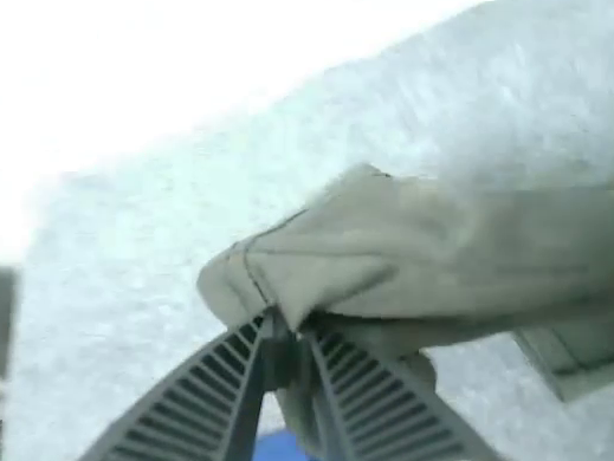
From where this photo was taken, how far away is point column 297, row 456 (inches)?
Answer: roughly 12.9 in
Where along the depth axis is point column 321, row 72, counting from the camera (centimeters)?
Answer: roughly 50.4 cm
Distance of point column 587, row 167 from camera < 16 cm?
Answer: no
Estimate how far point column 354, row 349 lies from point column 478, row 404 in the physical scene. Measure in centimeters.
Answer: roughly 25.8 cm
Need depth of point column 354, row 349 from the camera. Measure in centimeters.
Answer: roughly 11.4 cm
